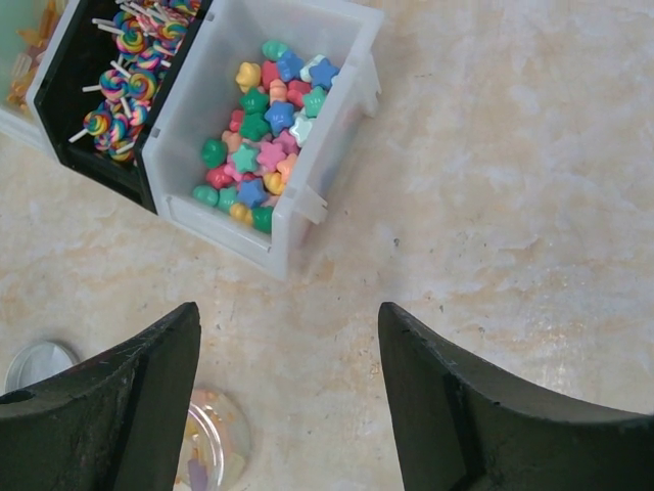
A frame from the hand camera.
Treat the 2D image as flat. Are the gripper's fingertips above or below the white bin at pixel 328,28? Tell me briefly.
In the 2D image, the gripper's fingertips are below the white bin at pixel 328,28.
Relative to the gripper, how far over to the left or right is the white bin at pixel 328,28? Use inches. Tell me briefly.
From here, 0.9 inches to the right.
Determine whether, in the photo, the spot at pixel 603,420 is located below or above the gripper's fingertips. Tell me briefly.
In the photo, the spot at pixel 603,420 is below the gripper's fingertips.
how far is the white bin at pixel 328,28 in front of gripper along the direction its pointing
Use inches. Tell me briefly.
Estimated 8.9 inches.
